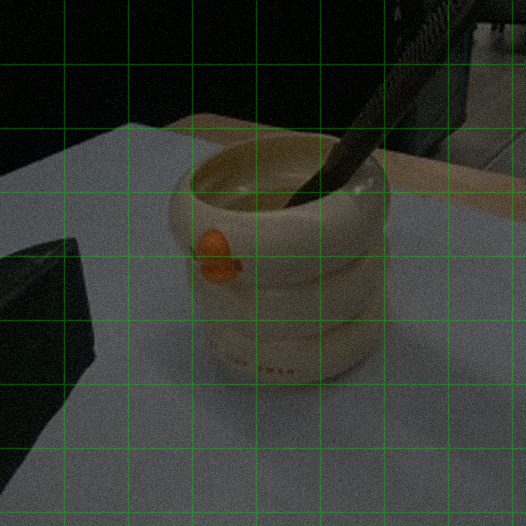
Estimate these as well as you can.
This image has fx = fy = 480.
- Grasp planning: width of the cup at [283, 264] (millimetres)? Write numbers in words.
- Ninety-four millimetres
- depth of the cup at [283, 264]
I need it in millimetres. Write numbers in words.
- One hundred ninety-one millimetres
